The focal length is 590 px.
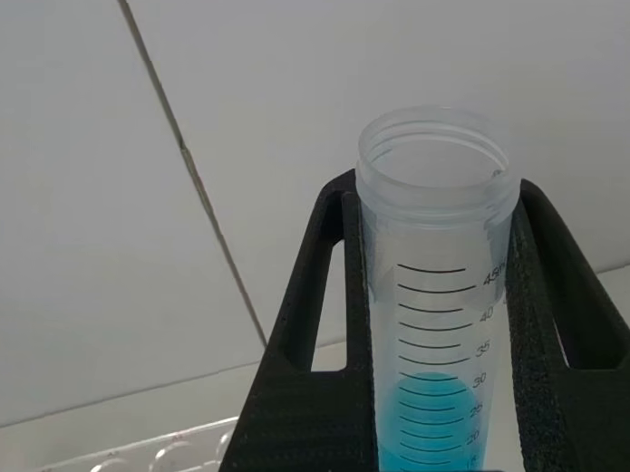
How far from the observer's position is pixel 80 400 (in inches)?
18.46

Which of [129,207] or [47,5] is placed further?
[129,207]

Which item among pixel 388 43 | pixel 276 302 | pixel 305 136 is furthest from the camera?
pixel 276 302

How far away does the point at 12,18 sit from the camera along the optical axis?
0.28 m

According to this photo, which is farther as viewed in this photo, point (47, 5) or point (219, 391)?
point (219, 391)

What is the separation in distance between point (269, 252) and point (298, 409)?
0.32m

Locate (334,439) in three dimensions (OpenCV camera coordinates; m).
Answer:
(0.003, 0.024, 0.070)

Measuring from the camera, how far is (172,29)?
296 mm

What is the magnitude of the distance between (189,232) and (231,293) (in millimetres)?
61

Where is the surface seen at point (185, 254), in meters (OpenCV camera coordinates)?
(-0.082, 0.011, 0.390)

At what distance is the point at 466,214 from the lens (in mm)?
104

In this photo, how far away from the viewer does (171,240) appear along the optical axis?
1.253 feet

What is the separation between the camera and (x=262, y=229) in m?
0.39

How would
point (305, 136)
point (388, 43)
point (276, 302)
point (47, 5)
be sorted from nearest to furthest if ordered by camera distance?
point (47, 5), point (388, 43), point (305, 136), point (276, 302)

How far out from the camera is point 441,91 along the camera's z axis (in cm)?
33.6

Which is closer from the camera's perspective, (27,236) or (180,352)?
(27,236)

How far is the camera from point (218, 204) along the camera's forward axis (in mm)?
368

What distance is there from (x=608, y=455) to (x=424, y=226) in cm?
5.3

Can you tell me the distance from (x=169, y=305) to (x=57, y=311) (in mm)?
70

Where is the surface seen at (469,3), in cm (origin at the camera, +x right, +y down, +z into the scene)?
(8.4, -12.6, 30.3)

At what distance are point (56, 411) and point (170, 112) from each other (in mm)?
276

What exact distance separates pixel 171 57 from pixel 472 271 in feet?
0.79

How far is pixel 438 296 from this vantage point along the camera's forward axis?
115mm
